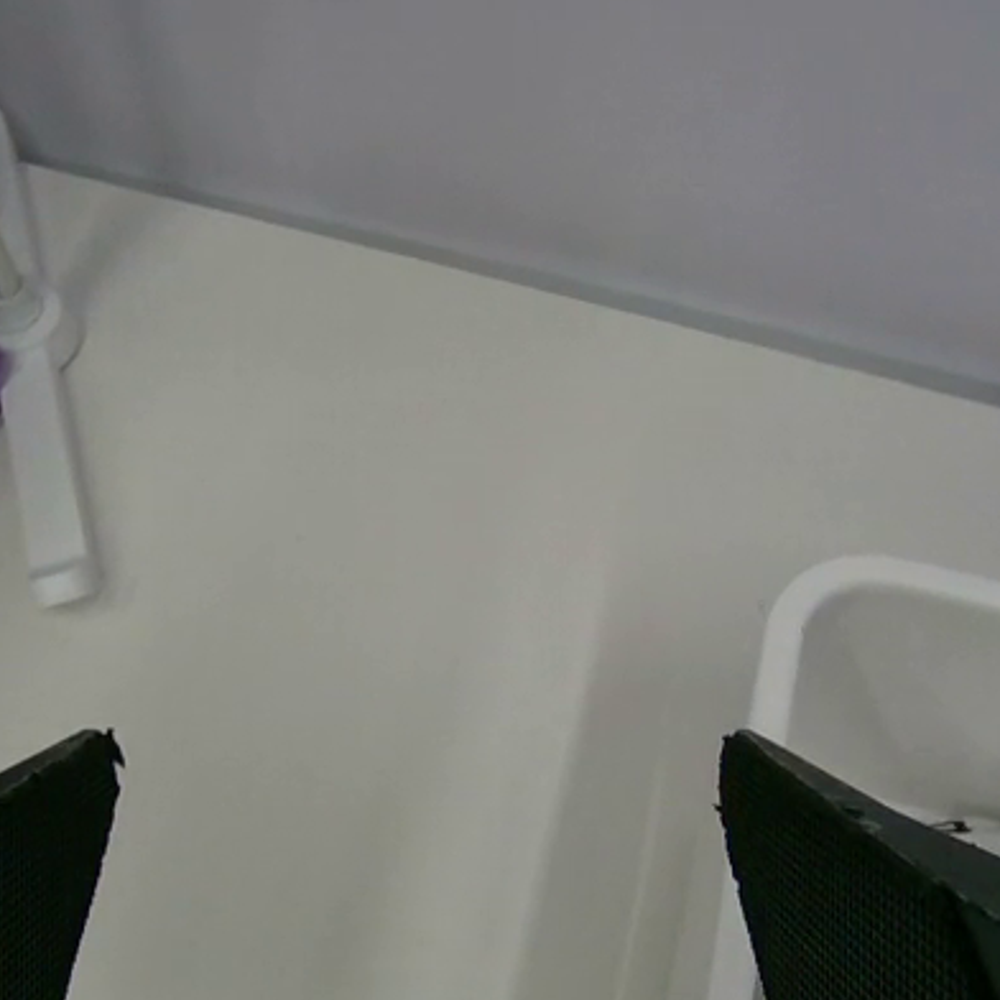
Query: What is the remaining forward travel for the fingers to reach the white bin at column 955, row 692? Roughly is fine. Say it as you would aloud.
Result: Five inches.
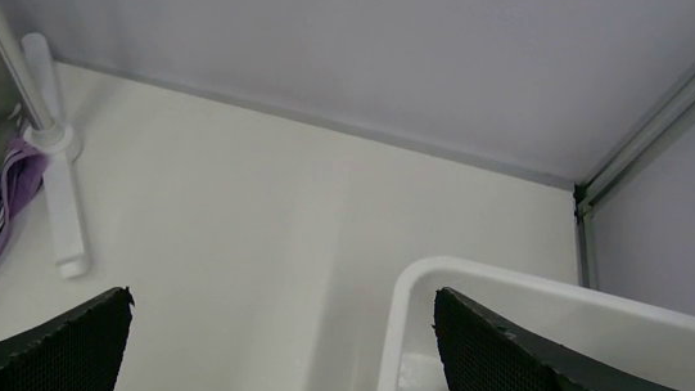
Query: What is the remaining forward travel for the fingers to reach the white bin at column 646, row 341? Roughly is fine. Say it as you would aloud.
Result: Four inches.
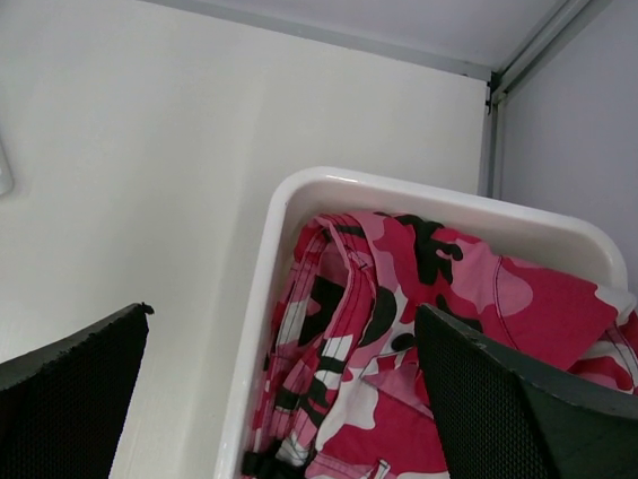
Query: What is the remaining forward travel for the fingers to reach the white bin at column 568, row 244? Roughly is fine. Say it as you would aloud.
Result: Six inches.
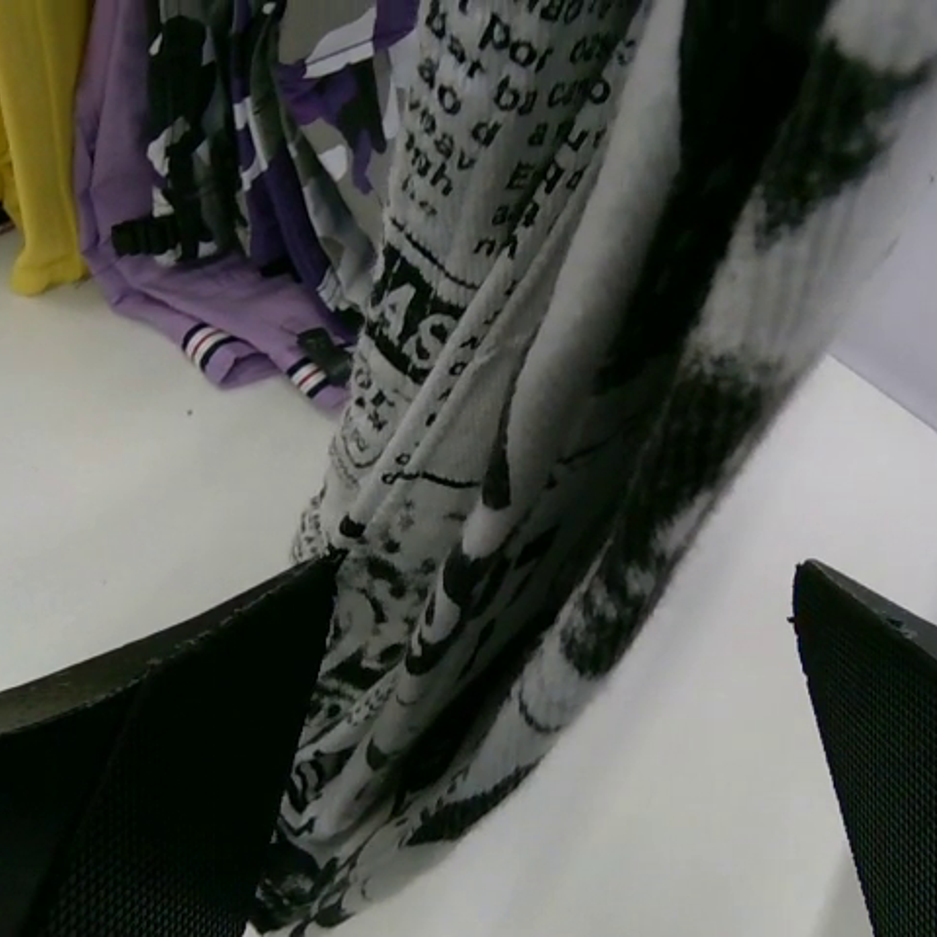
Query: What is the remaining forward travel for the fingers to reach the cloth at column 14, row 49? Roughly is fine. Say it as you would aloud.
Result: Nine inches.
